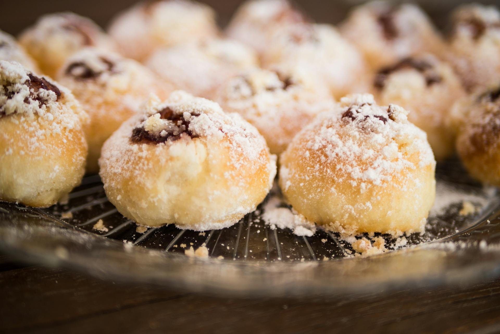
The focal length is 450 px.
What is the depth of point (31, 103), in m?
0.167
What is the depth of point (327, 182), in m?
0.170
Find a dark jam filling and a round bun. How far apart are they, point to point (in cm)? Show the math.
Dark jam filling: pixel (169, 131), depth ≈ 16.8 cm
Round bun: pixel (186, 165), depth ≈ 16.1 cm
Difference across the image ≈ 1.4 cm
Depth difference = 16.8 - 16.1 = 0.7 cm
Total distance = √(difference across the image² + depth difference²) = √(1.4² + 0.7²) = 1.6 cm
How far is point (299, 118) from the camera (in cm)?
20.8
